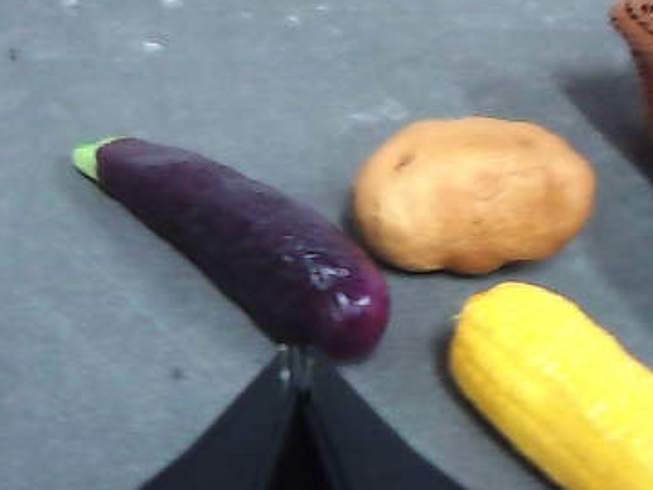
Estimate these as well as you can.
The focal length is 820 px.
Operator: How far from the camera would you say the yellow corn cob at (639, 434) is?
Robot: roughly 22 cm
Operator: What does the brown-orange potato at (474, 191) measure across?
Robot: roughly 6 cm
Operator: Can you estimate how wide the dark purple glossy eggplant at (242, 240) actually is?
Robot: roughly 4 cm
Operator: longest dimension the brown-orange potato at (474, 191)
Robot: roughly 10 cm
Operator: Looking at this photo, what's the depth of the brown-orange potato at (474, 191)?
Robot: roughly 31 cm
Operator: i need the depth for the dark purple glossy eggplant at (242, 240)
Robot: roughly 29 cm
